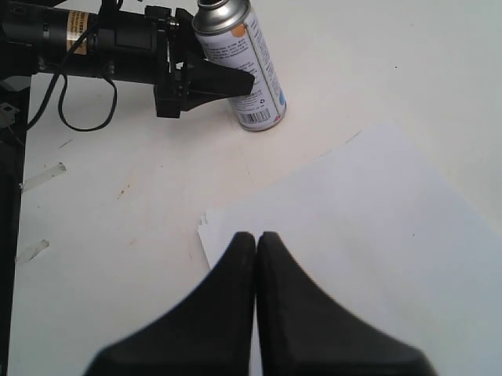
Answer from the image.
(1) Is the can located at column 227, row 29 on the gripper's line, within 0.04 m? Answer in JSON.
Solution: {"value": false}
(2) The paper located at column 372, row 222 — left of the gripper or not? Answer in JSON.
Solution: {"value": false}
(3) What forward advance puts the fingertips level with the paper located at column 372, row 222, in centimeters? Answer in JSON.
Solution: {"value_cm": 20.1}
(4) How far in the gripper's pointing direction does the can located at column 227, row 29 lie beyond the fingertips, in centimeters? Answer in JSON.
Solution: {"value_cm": 25.5}
